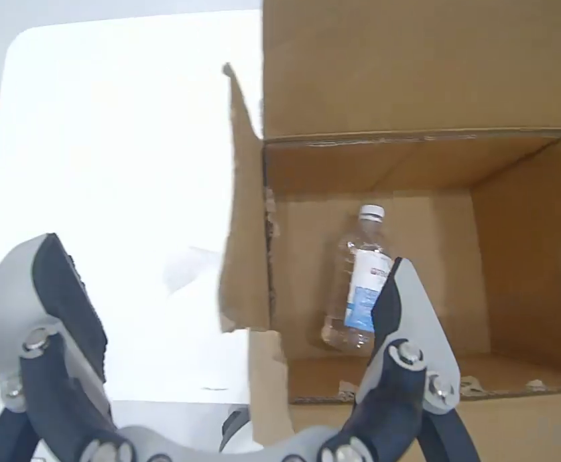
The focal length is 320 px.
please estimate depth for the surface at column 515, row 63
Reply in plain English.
Around 265 millimeters.
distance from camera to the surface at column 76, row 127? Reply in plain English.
453 millimeters, roughly.
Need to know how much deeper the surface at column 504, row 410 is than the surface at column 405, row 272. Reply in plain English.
Just about 149 millimeters.
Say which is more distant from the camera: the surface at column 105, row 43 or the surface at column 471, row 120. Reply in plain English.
The surface at column 105, row 43 is farther.
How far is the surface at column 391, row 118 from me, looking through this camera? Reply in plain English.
The camera is 296 millimeters from the surface at column 391, row 118.
